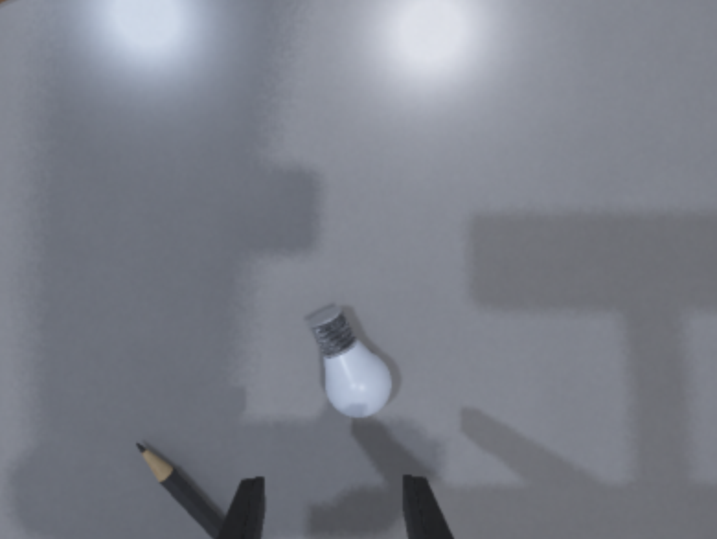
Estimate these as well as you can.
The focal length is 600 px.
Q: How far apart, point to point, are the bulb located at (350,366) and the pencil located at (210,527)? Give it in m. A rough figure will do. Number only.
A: 0.08
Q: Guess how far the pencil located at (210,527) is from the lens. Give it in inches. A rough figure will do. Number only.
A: 8
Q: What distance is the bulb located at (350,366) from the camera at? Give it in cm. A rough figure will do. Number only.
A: 19
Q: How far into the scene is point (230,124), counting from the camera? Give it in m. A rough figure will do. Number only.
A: 0.18
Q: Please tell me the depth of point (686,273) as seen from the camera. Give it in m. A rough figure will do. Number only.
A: 0.20
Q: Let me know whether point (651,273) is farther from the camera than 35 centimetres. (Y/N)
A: N
